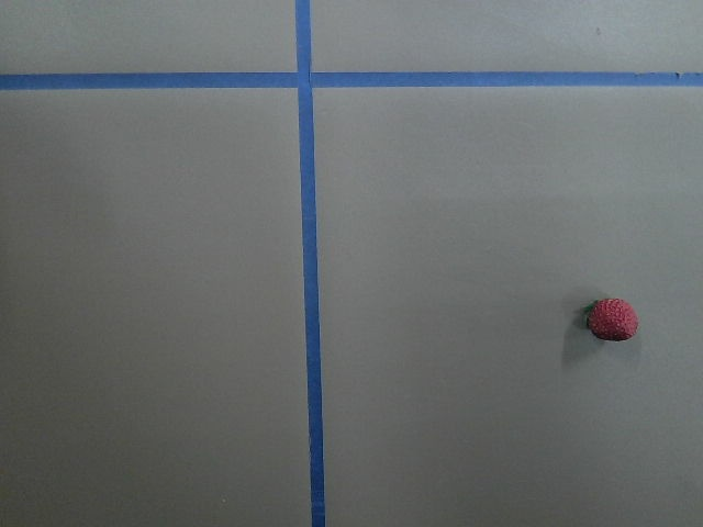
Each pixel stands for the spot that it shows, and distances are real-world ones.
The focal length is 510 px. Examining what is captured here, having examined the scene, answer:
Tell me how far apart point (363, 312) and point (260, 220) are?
9.5 cm

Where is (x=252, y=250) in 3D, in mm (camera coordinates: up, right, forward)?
(11, -68, 349)

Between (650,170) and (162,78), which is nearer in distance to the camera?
(162,78)

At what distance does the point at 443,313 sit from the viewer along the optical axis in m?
0.36

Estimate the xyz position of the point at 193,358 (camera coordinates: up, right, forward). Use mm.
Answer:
(-63, -109, 353)

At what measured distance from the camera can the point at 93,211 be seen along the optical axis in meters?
0.34

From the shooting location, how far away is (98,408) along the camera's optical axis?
1.151ft

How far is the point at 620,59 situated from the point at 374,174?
0.19 metres

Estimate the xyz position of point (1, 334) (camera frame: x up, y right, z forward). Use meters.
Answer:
(-0.046, -0.236, 0.342)

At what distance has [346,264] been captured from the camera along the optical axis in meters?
0.35

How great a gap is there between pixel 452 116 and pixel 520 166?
0.06m

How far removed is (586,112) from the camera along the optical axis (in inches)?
14.09

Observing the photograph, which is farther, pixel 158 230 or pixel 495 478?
pixel 495 478

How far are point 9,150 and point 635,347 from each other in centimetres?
45.5

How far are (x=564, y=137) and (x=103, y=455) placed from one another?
0.39 m

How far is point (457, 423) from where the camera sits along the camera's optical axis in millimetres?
371

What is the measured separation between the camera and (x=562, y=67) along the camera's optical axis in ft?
1.16

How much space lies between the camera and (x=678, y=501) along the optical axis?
1.277 feet

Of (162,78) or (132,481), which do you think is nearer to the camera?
(162,78)

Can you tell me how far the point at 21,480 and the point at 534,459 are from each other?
0.36 m

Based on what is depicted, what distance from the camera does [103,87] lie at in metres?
0.33
